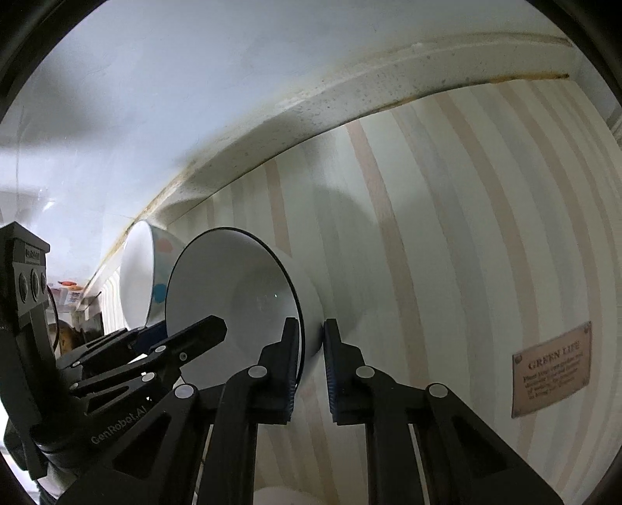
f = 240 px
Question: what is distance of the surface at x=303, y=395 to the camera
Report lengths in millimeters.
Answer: 167 millimeters

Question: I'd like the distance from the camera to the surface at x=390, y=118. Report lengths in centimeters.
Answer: 15.3 centimeters

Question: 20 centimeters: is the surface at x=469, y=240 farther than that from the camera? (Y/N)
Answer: N

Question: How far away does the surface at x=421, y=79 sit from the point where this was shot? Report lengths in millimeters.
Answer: 126 millimeters

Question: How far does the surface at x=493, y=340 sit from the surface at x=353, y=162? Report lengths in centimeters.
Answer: 15.7 centimeters

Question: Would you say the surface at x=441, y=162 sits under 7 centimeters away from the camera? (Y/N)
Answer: N

